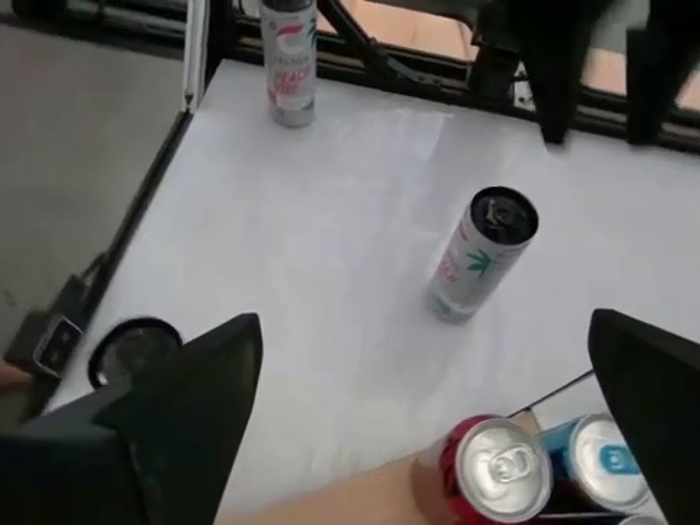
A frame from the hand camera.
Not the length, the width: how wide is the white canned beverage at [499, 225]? The white canned beverage at [499, 225]: about 5.1 cm.
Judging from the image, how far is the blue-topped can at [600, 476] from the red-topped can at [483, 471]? roughly 6.3 cm
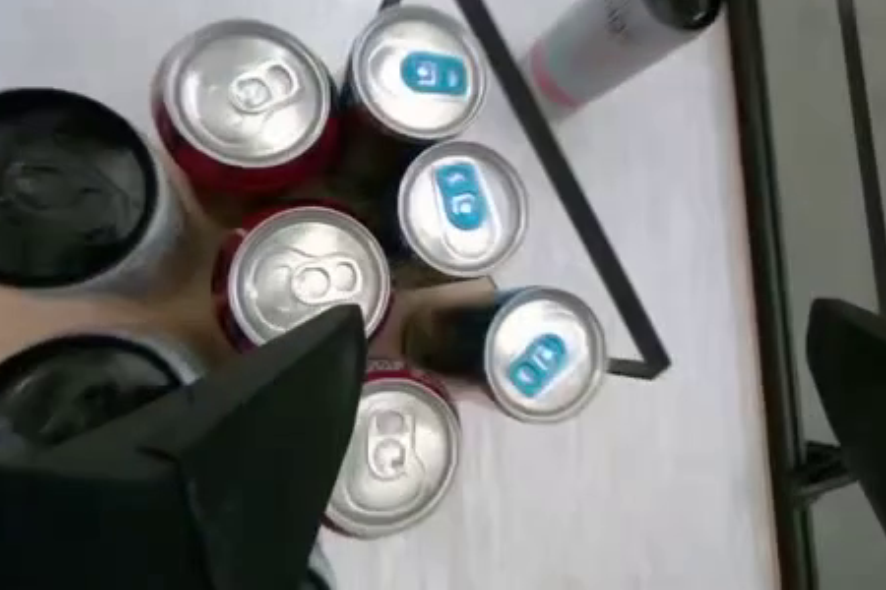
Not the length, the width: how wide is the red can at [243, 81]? The red can at [243, 81]: about 5.8 cm.
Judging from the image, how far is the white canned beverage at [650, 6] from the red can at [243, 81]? roughly 19.4 cm
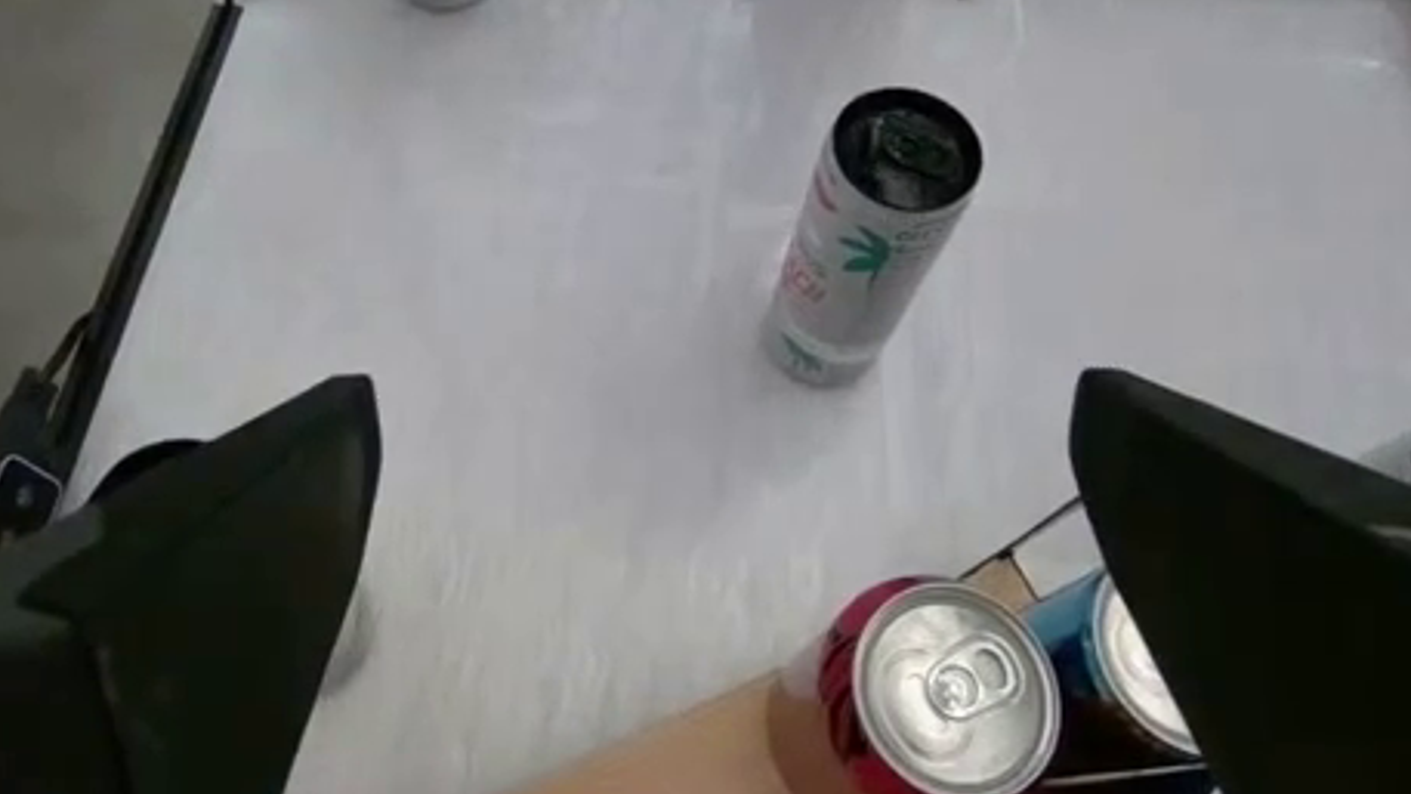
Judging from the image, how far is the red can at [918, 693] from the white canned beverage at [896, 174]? roughly 17.3 cm
